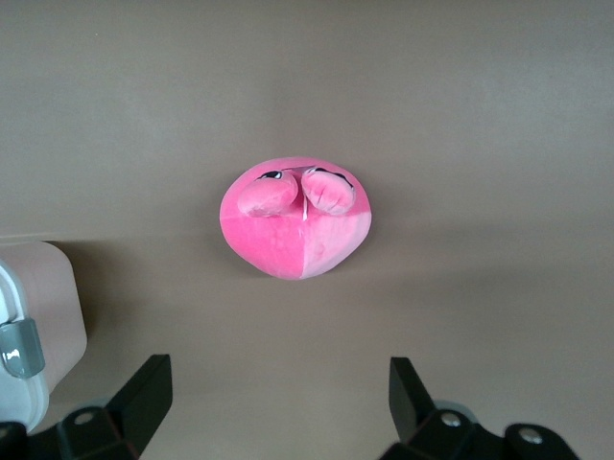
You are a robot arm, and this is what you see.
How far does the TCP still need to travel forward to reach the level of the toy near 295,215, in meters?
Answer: 0.226
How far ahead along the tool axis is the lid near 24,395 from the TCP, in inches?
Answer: 9.3
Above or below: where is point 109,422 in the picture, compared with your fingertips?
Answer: Below
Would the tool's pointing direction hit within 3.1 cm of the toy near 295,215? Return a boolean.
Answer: False
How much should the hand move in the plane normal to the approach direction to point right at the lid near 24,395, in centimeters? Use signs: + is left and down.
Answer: (+30.6, +15.2)
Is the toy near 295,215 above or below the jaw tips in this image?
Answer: Above
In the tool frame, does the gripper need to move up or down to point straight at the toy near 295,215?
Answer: up
